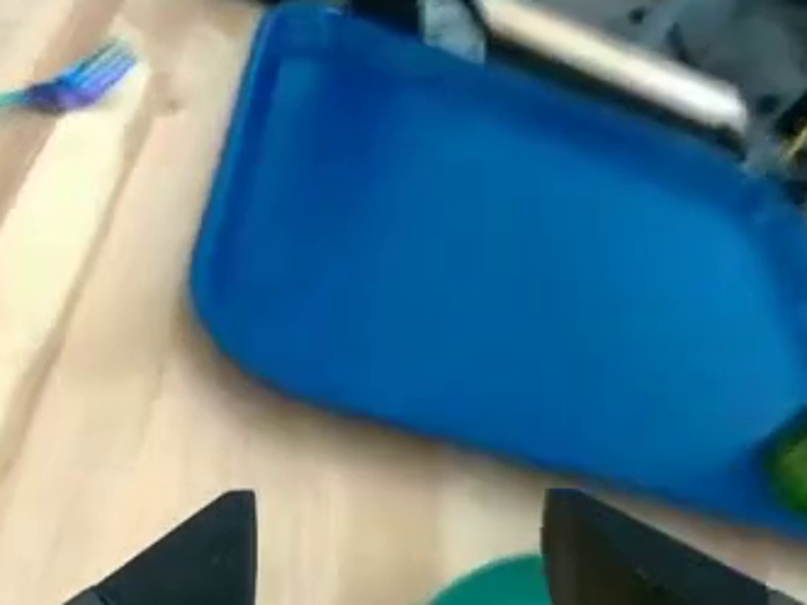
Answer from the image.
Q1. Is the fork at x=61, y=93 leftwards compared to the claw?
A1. yes

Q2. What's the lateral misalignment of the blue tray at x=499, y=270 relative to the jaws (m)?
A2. 0.095 metres to the right

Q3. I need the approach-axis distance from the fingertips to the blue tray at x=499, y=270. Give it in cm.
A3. roughly 36.6 centimetres

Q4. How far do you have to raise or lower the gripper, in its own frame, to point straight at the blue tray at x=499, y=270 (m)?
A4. 0.043 metres down

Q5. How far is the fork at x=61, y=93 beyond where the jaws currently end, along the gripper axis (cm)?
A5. roughly 35.7 centimetres

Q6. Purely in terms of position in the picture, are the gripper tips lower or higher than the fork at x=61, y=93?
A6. lower

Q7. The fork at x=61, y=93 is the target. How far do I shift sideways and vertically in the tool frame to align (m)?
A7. 0.151 metres to the left and 0.056 metres up

